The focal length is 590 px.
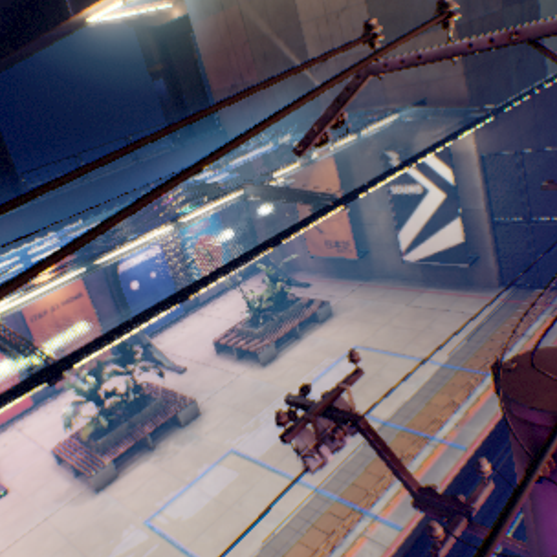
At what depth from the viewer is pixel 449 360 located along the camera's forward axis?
18.1m

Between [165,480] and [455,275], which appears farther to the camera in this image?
[455,275]

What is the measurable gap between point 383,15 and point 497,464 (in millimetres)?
14314

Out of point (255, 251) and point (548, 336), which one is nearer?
point (255, 251)

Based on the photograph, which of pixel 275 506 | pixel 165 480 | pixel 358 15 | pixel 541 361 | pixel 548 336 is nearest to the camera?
pixel 541 361

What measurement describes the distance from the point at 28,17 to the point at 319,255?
1441 centimetres

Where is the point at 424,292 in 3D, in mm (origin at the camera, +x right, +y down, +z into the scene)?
(5434, 470, 22712)

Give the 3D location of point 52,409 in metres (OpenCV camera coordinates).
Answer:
(-8.55, 4.88, 21.61)

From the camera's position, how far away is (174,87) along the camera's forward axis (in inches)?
1427

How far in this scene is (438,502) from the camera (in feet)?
19.3

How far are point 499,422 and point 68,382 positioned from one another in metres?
12.1

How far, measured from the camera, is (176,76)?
3598 centimetres

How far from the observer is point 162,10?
3218cm

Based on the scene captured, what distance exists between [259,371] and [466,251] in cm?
824

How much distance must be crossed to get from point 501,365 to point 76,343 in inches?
814

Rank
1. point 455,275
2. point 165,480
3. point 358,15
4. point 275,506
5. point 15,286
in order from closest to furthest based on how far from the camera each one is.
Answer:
point 15,286, point 275,506, point 165,480, point 358,15, point 455,275

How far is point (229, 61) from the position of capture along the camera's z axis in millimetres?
25308

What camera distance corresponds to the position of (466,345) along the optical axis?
61.1 feet

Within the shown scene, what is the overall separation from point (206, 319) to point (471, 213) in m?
11.8

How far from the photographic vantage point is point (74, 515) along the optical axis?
15.7 metres

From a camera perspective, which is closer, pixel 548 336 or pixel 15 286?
pixel 15 286

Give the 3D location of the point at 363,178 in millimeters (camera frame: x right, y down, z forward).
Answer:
(3280, -3989, 23318)

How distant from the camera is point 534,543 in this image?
190 inches
